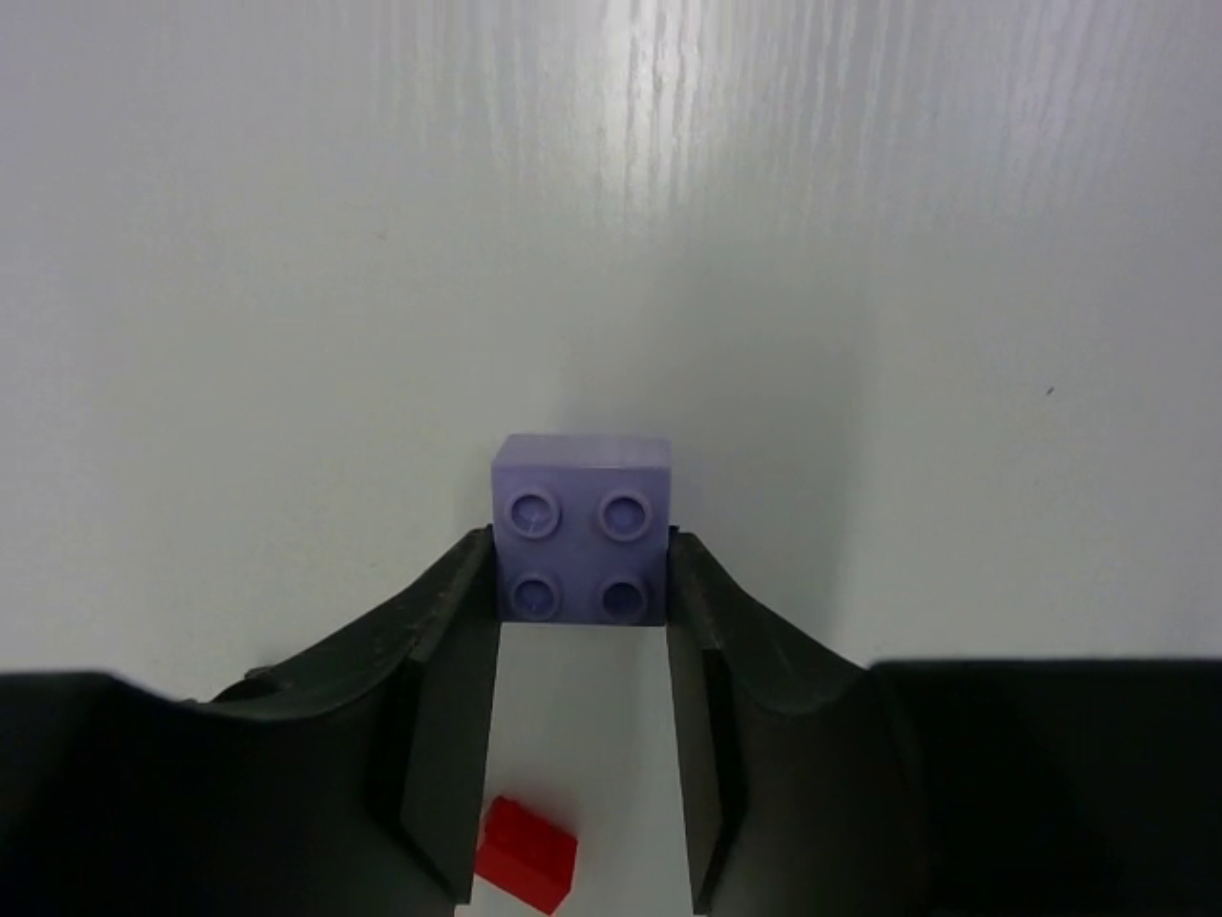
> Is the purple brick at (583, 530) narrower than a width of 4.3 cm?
yes
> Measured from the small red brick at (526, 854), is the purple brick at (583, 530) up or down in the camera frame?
up
